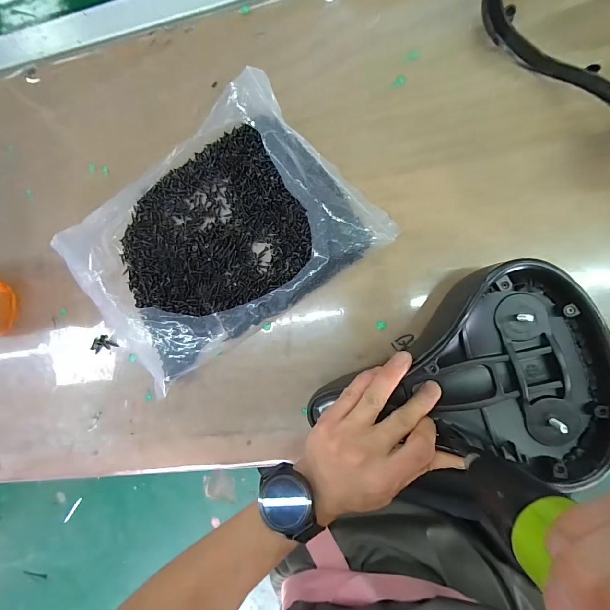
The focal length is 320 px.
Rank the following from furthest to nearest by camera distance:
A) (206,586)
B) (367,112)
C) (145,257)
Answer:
(145,257), (367,112), (206,586)

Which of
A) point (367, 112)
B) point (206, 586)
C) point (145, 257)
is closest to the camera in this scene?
point (206, 586)

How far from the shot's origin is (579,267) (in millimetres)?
302

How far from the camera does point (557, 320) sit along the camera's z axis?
270 millimetres

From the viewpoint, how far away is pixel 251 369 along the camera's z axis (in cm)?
36.2

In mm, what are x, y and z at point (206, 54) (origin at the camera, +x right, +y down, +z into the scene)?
(-110, -279, 361)

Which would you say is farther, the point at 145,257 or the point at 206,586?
the point at 145,257

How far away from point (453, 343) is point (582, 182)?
0.20m

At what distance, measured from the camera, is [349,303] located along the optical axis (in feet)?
1.12

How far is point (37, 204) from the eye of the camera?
1.356 ft

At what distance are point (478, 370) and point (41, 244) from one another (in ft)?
1.61

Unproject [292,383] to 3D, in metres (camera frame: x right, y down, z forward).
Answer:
(-0.014, 0.087, 0.358)

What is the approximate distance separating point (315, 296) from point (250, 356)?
9.9cm

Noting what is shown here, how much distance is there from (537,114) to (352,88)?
181mm

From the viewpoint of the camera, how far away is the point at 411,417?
26.1cm

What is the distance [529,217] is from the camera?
315 mm

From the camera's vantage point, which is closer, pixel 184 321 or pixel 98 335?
pixel 184 321

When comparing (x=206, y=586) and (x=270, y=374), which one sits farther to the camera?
(x=270, y=374)

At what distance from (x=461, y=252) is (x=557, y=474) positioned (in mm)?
203

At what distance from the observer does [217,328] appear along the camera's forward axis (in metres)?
0.35

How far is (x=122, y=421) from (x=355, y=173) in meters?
0.39

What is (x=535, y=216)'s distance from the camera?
31.4 cm

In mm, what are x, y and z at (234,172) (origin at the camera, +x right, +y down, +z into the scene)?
(-76, -143, 351)
